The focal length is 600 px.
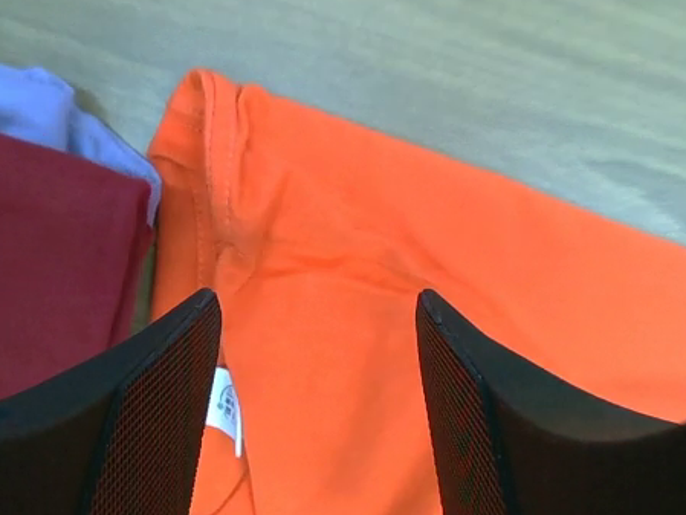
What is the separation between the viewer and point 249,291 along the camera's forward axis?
0.232 meters

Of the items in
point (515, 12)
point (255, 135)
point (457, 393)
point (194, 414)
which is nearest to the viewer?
point (457, 393)

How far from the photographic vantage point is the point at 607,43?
24.7cm

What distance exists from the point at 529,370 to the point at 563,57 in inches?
7.63

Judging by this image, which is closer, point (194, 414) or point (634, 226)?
point (194, 414)

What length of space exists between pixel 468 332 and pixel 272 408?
144 mm

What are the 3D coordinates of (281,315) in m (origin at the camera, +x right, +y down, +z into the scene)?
(-0.024, 0.022, 0.234)

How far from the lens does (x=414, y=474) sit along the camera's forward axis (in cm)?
24.7

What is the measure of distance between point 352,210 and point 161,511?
0.151 metres

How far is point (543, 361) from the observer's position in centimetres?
25.2

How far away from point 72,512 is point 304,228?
0.169 m

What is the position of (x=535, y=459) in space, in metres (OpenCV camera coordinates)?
(0.019, 0.020, 0.059)

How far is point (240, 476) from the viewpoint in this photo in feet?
0.814

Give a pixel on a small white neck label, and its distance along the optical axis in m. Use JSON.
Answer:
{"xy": [225, 408], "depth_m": 0.241}

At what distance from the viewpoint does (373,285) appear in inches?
9.43

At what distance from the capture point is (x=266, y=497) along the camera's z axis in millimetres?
243

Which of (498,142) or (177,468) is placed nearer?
(177,468)

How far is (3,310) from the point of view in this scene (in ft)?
0.638
